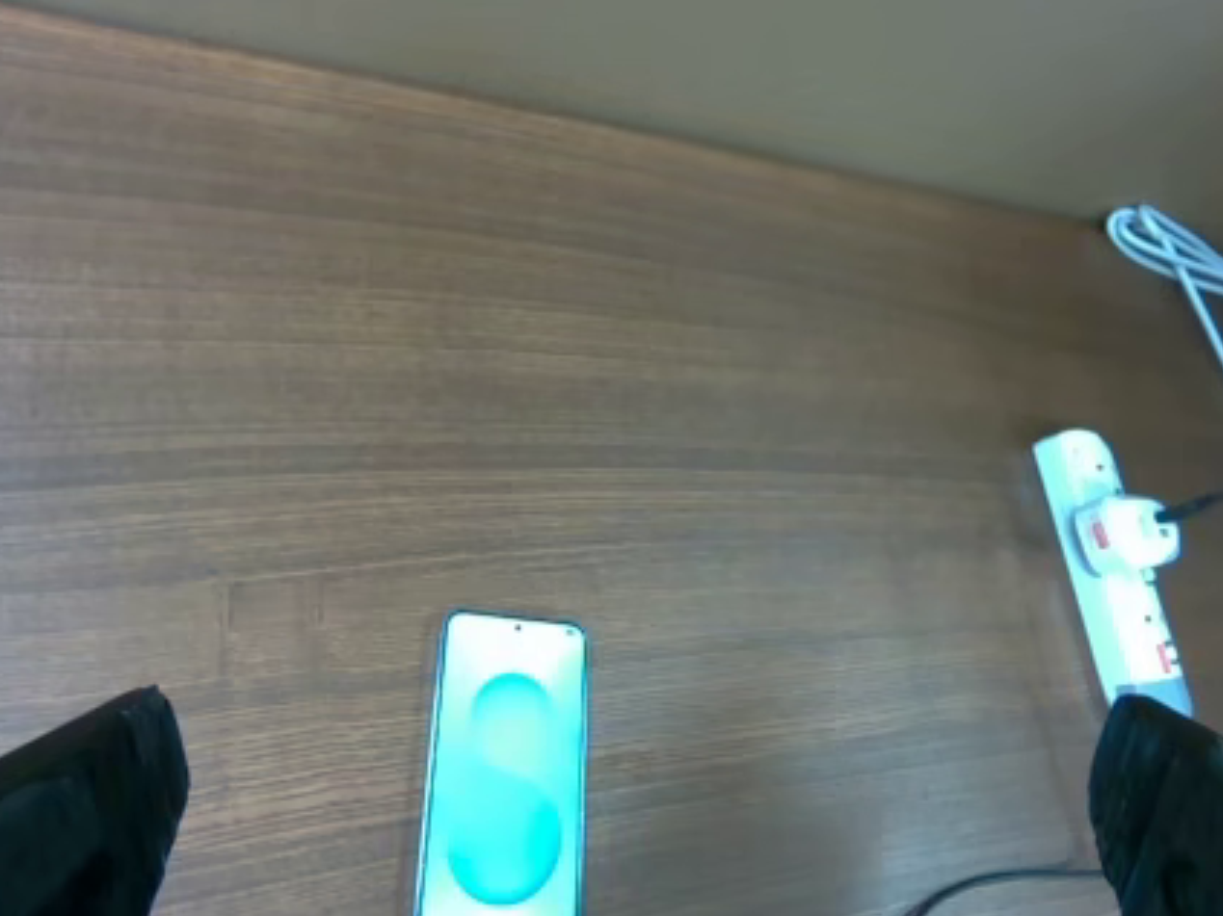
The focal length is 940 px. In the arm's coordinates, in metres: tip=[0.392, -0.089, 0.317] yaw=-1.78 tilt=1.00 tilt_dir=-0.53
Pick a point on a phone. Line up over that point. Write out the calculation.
Phone: at (507, 767)
Spot straight below the gripper: (261, 839)
Gap right in the image ≈ 0.094 m
Gap up in the image ≈ 0.032 m
Image right, in the arm's axes = (cos(yaw), sin(yaw)) = (cos(-1.78), sin(-1.78)) = (-0.208, -0.978)
Image up, in the arm's axes = (-sin(yaw), cos(yaw)) = (0.978, -0.208)
Move = gap right × image right + gap up × image up = 0.094 × (-0.208, -0.978) + 0.032 × (0.978, -0.208) = (0.012, -0.099) m
Goal = tip + move = (0.392, -0.089) + (0.012, -0.099) = (0.404, -0.188) m
Distance to move = √(0.012² + (-0.099)²) = 0.100 m
Already lined up (within 0.02 m)? 0.100 ≥ 0.02, so no
